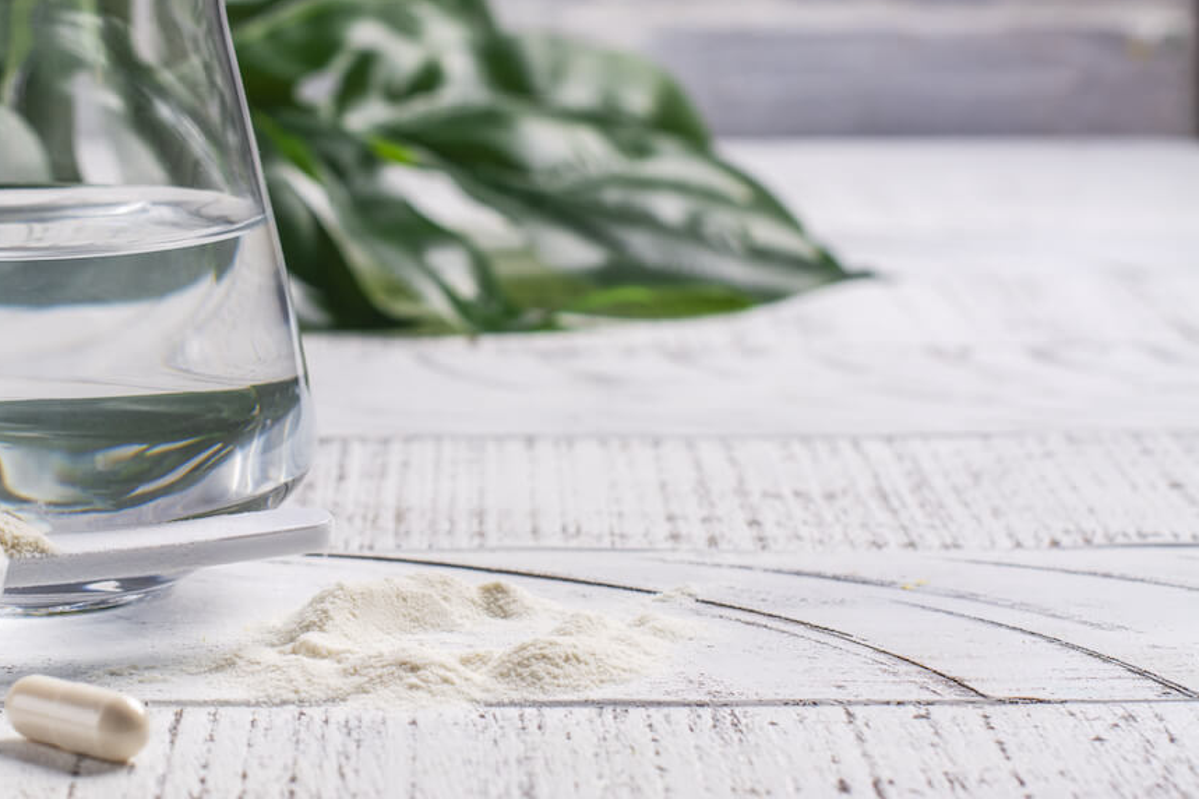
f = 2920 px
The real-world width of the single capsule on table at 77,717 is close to ten millimetres.
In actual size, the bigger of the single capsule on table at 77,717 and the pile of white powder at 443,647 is the pile of white powder.
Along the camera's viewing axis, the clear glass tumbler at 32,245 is four hundred fifty millimetres out.
